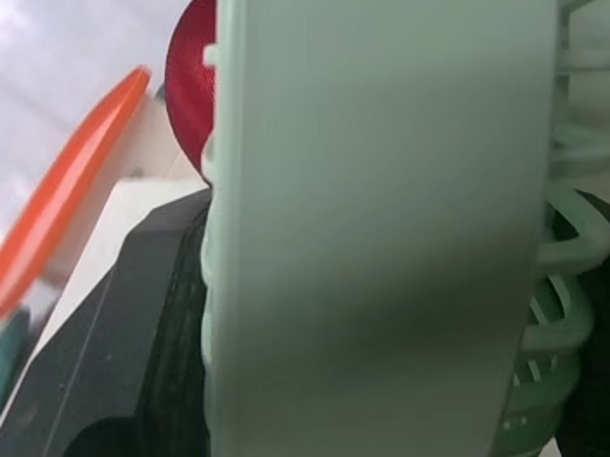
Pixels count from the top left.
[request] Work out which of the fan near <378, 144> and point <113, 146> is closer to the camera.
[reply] the fan near <378, 144>
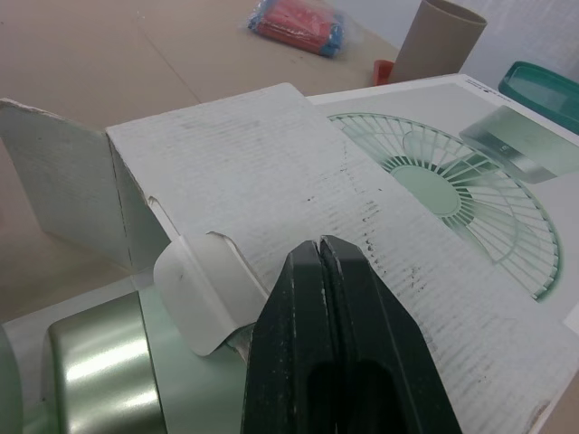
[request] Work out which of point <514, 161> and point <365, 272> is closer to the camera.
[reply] point <365, 272>
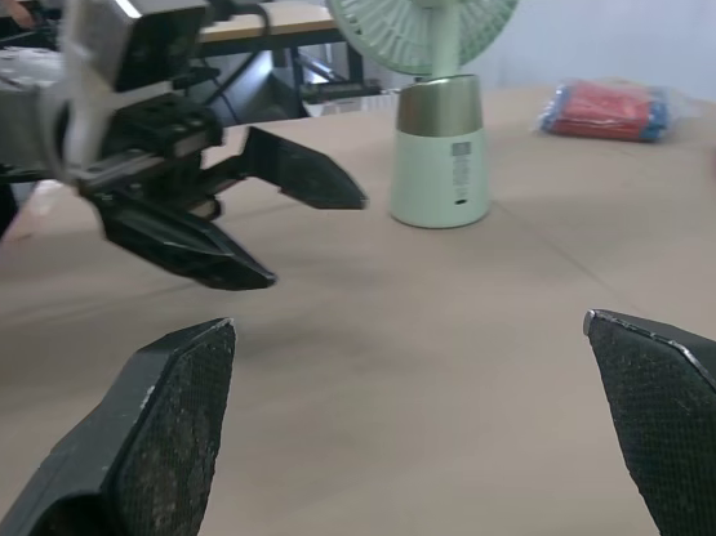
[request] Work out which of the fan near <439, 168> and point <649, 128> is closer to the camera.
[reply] the fan near <439, 168>
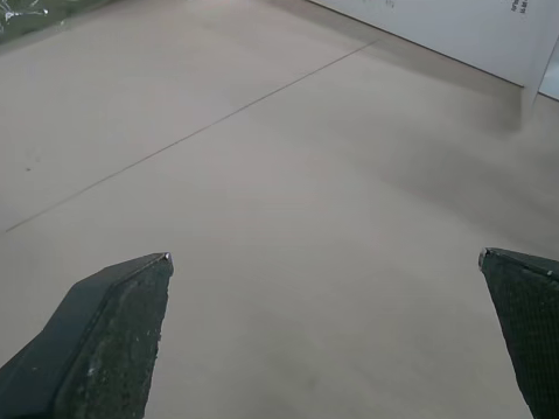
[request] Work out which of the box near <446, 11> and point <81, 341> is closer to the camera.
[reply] point <81, 341>
